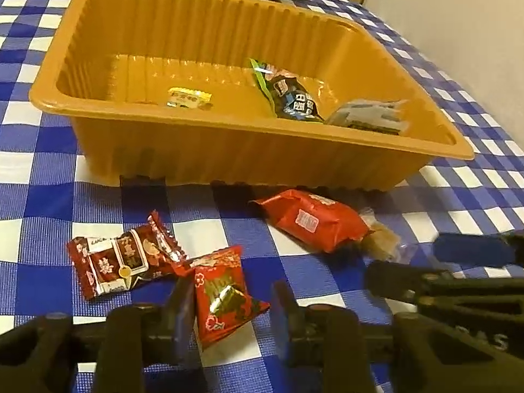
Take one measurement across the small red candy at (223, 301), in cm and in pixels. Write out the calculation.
Actual size ≈ 3.2 cm
Endpoints: (201, 257), (237, 329)
Apparent size = √((237 - 201)² + (329 - 257)²) = 80 px
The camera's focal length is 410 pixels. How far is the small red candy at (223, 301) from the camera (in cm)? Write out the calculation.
Distance from the camera = focal length × actual size / apparent size = 410 × 3.2 / 80 = 16.4 cm
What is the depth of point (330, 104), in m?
0.366
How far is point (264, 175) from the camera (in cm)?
24.5
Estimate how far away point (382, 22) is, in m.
0.672
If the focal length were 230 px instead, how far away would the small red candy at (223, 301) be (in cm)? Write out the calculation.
Distance from the camera = focal length × actual size / apparent size = 230 × 3.2 / 80 = 9.2 cm
